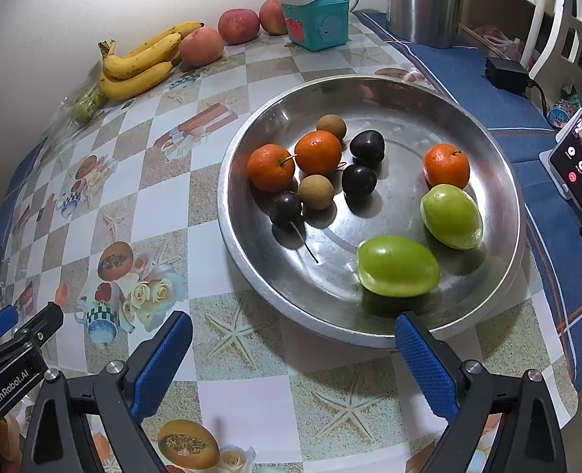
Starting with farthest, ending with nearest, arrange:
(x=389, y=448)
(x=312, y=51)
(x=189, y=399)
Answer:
(x=312, y=51)
(x=189, y=399)
(x=389, y=448)

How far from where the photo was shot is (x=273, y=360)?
151 mm

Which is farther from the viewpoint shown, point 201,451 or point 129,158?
point 129,158

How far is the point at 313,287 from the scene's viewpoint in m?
0.162

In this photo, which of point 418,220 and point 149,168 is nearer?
point 418,220

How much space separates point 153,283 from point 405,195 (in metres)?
0.217

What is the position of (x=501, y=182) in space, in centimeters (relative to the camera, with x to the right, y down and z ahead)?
(17.0, -4.5, 14.9)

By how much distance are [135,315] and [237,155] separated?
156 mm

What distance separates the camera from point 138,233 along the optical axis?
8.27 inches

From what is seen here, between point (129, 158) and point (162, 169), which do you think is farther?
point (129, 158)

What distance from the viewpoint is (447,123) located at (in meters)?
0.188

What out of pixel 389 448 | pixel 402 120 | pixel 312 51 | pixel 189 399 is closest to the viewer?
pixel 389 448

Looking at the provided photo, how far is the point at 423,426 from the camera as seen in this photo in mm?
112

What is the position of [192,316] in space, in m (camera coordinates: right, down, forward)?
(-0.073, 0.058, 0.171)

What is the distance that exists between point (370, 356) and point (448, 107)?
8.72 inches

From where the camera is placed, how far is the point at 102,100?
356mm

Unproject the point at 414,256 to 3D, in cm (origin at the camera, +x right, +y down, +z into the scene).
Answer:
(7.0, 1.1, 13.3)

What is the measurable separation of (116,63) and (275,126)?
1.206 feet

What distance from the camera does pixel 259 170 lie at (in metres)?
0.177

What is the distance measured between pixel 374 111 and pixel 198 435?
31.2cm

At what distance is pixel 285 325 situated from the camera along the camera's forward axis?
16.0 cm

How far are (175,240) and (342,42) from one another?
1.161ft

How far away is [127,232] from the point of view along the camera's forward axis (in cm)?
21.3
